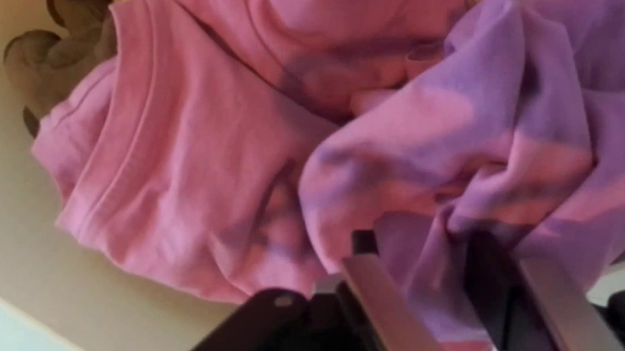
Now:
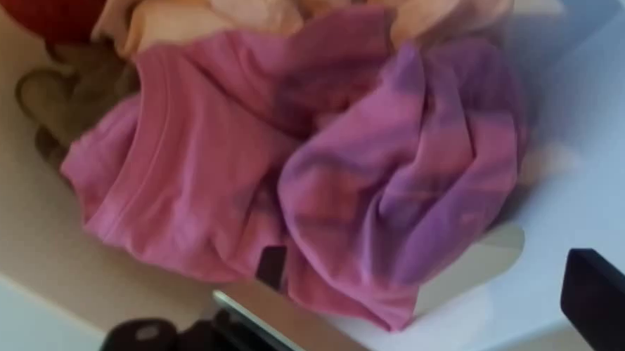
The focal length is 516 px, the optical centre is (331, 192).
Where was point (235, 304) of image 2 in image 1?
on the gripper
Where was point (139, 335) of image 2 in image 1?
on the gripper
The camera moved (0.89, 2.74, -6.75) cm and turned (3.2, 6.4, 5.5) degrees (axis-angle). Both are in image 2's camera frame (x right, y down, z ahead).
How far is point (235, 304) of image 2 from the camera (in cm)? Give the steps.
Match in image 1: it moves with the camera, so can't triangulate
Depth: about 11.0 cm
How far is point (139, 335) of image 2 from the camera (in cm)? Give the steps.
Match in image 1: it moves with the camera, so can't triangulate
Depth: about 10.0 cm
